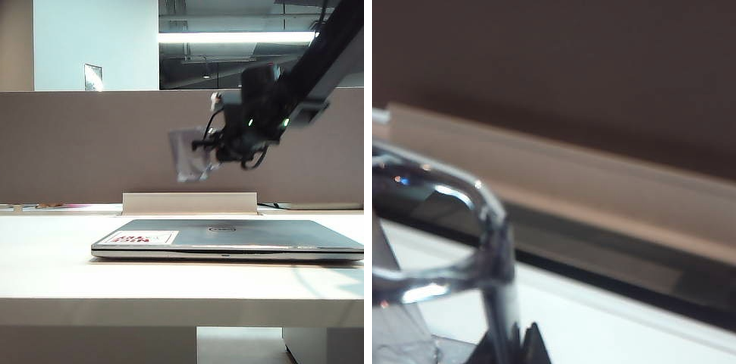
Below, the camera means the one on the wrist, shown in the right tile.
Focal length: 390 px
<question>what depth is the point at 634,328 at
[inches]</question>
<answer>10.4 inches.</answer>
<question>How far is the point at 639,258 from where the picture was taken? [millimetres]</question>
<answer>316 millimetres.</answer>
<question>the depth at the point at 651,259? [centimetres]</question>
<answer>31.5 centimetres.</answer>
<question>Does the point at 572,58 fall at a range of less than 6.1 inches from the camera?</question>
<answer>No.</answer>
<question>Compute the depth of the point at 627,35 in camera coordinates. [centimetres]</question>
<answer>30.2 centimetres.</answer>
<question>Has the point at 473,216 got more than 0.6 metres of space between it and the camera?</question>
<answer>No.</answer>
